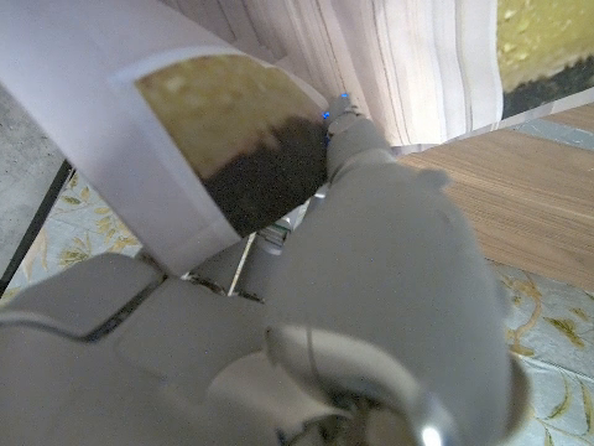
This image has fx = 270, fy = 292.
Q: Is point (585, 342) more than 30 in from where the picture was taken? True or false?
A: False
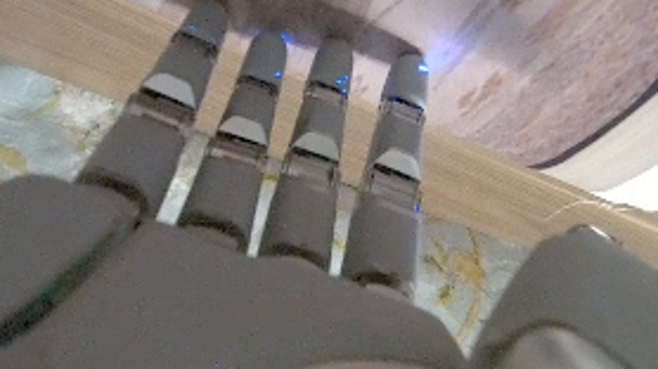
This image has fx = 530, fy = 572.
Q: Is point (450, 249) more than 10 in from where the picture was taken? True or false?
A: True
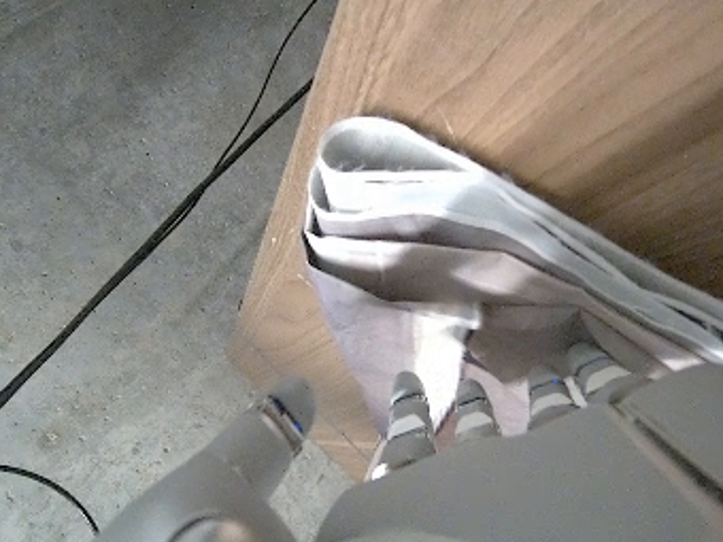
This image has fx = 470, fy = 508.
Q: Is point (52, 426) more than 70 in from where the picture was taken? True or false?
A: False
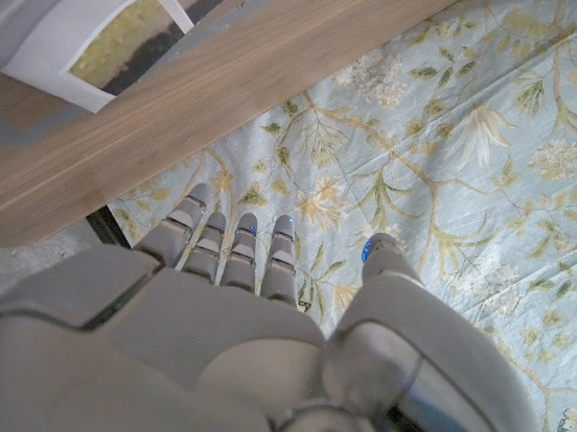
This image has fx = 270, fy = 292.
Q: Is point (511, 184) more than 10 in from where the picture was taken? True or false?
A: True
